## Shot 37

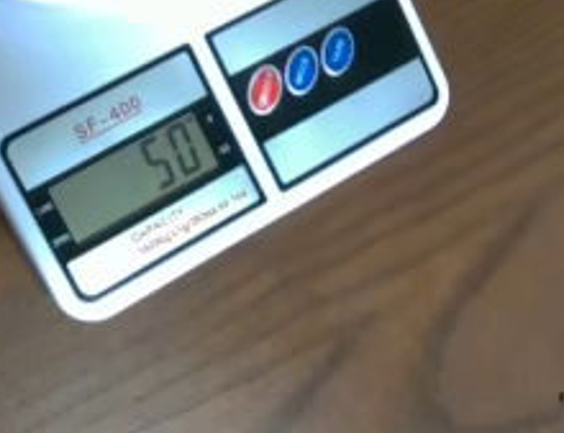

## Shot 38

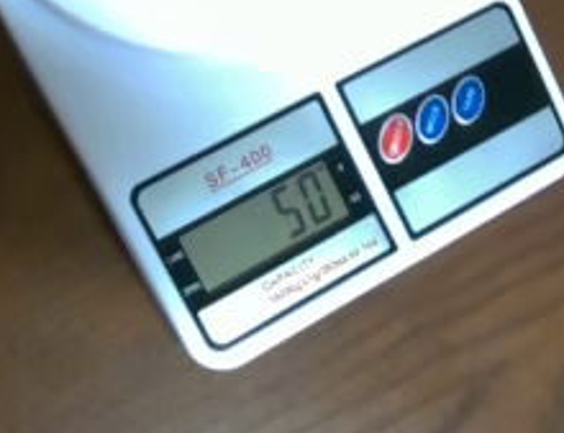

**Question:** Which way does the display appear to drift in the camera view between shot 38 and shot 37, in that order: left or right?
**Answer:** left

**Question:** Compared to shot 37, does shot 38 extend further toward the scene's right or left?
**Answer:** left

